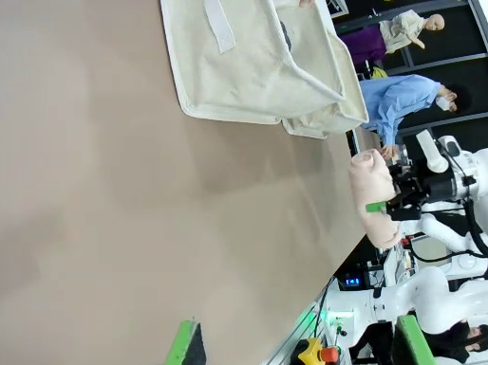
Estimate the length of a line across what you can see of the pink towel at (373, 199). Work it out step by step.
Real size ≈ 8.1 cm
Edges: (355, 205), (395, 194)
Apparent size = sqrt((395 - 355)^2 + (205 - 194)^2) = 41 px
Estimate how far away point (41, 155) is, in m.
0.198
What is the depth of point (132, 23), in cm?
29.2
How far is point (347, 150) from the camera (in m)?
1.133
